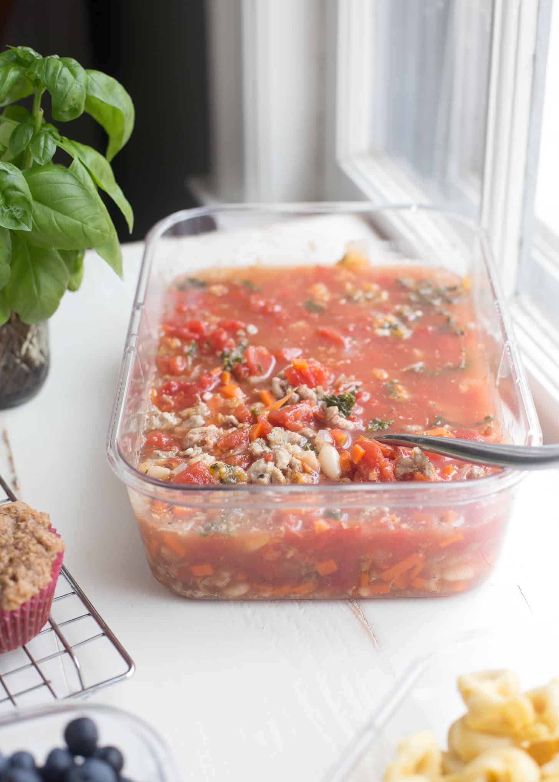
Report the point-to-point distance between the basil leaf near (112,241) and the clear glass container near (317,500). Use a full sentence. A string stretched from the basil leaf near (112,241) to the clear glass container near (317,500) would measure 194 millimeters.
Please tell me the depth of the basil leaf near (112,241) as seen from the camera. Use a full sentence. From the lens, the basil leaf near (112,241) is about 738 millimeters away.
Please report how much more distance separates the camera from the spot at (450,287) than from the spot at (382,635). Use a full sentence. The spot at (450,287) is more remote from the camera than the spot at (382,635) by 210 millimeters.
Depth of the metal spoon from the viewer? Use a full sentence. The metal spoon has a depth from the camera of 657 millimeters.
